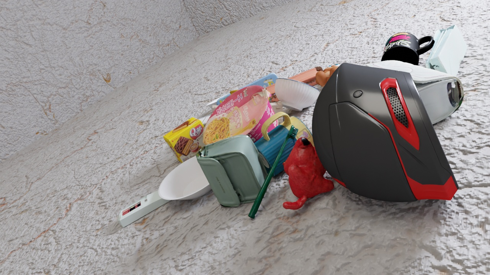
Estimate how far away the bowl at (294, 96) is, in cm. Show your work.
Opposite edges: (274, 84), (317, 98)
Actual size ≈ 11.7 cm
Apparent size = √((317 - 274)² + (98 - 84)²) = 45 px
Focal length ≈ 350 px
Distance from the camera = focal length × actual size / apparent size = 350 × 11.7 / 45 = 91.0 cm
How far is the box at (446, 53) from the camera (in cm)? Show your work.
Opposite edges: (455, 25), (441, 71)
Actual size ≈ 10.5 cm
Apparent size = √((455 - 441)² + (71 - 25)²) = 48 px
Distance from the camera = focal length × actual size / apparent size = 350 × 10.5 / 48 = 76.6 cm
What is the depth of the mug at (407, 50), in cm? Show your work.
Opposite edges: (385, 43), (431, 48)
Actual size ≈ 10.9 cm
Apparent size = √((431 - 385)² + (48 - 43)²) = 46 px
Distance from the camera = focal length × actual size / apparent size = 350 × 10.9 / 46 = 82.9 cm
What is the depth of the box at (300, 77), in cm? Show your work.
Opposite edges: (268, 91), (317, 71)
Actual size ≈ 15.9 cm
Apparent size = √((317 - 268)² + (91 - 71)²) = 53 px
Distance from the camera = focal length × actual size / apparent size = 350 × 15.9 / 53 = 105.0 cm
